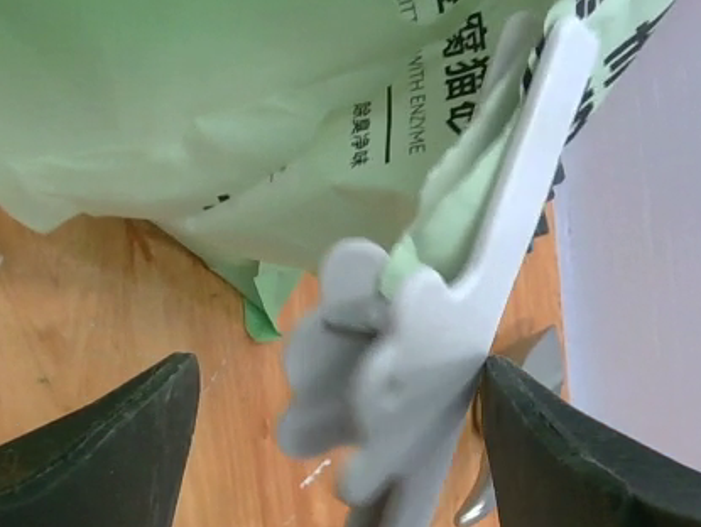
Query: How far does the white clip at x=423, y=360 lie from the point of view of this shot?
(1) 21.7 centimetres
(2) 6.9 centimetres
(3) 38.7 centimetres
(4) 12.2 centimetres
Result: 4
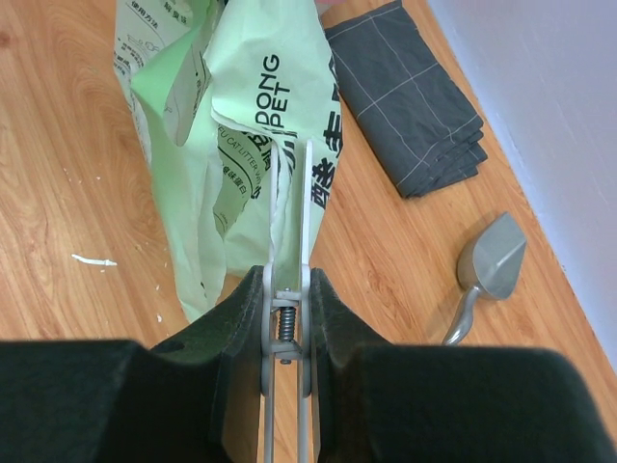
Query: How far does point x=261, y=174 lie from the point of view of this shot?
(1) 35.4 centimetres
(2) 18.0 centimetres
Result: 2
